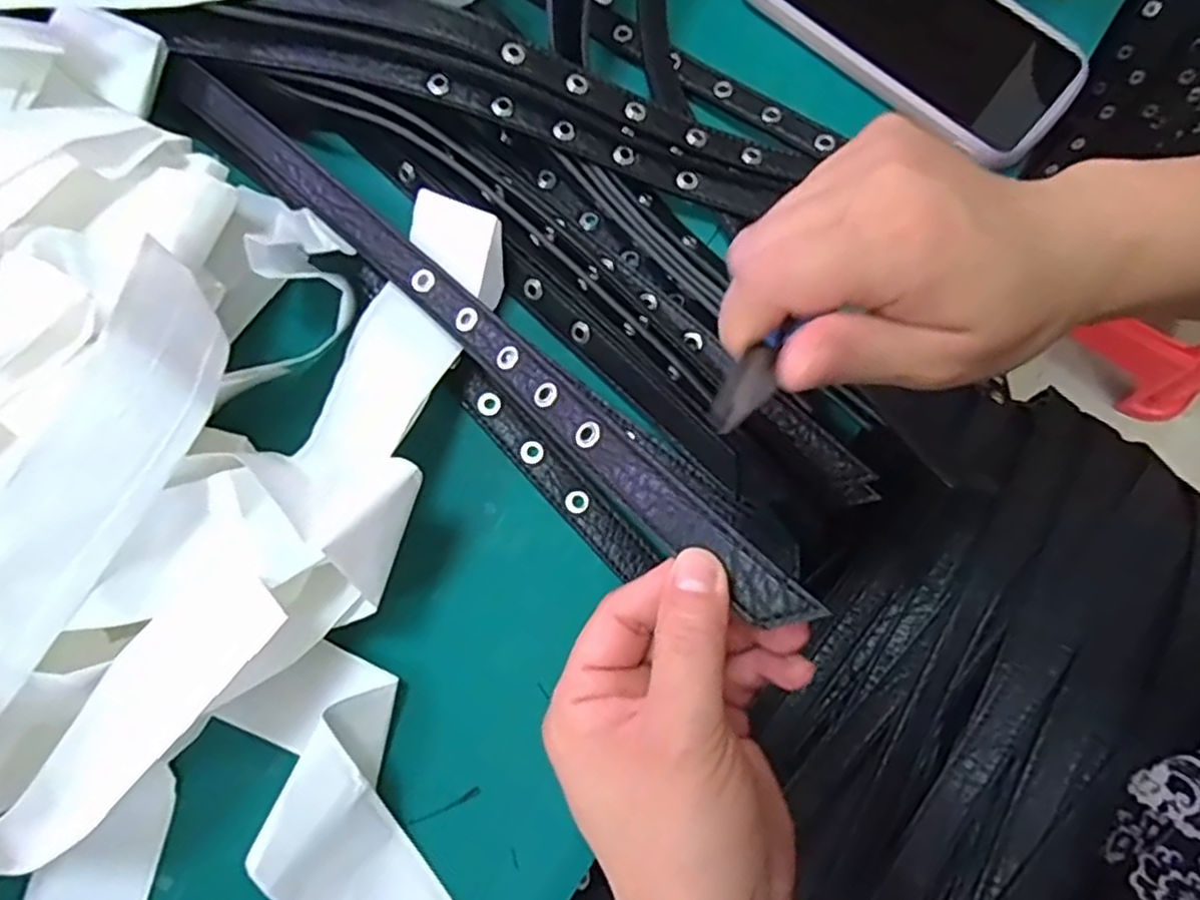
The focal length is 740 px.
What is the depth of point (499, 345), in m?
0.280
